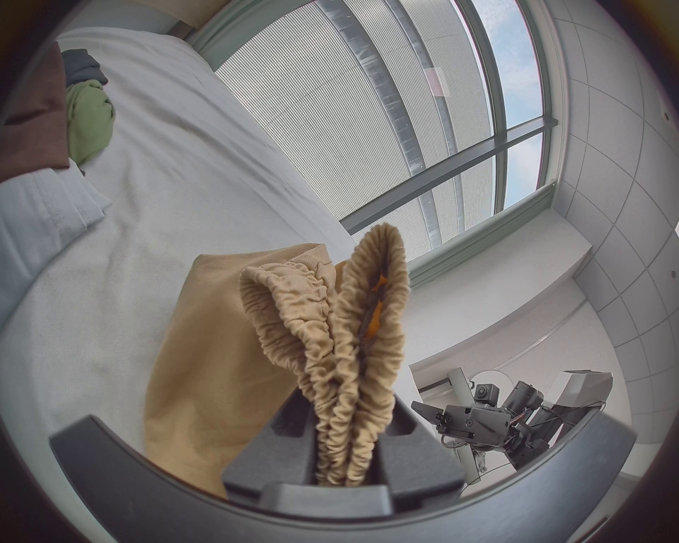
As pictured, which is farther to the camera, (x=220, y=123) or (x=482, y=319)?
(x=482, y=319)

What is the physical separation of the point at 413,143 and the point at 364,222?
2.317ft

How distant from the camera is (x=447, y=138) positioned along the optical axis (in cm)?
109.1

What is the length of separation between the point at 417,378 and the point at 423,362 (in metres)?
0.41

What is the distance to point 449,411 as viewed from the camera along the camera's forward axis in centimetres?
21.8

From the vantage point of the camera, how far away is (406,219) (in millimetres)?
1470

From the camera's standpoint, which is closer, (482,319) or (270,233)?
(270,233)

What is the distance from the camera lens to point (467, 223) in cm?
167.4

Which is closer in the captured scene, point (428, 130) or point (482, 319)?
point (428, 130)

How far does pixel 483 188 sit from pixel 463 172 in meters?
0.40

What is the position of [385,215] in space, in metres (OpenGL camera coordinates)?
(0.360, 0.452, -1.397)

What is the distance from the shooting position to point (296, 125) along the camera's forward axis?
2.863 ft

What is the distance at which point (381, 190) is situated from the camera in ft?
4.46

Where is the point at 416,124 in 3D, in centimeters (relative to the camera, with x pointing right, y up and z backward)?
(52.8, 101.5, -99.1)

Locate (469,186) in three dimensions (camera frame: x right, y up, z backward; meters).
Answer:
(1.162, 0.770, -1.341)

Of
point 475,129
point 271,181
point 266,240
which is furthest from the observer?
point 475,129

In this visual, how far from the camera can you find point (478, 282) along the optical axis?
1.73 metres

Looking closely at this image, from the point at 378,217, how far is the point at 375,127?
0.65m

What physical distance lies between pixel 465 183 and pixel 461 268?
986mm

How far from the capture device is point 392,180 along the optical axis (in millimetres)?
1310

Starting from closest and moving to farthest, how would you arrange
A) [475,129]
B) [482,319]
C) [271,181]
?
[271,181] → [475,129] → [482,319]

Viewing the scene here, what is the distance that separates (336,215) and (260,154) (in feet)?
3.14

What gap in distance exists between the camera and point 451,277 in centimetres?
190.7
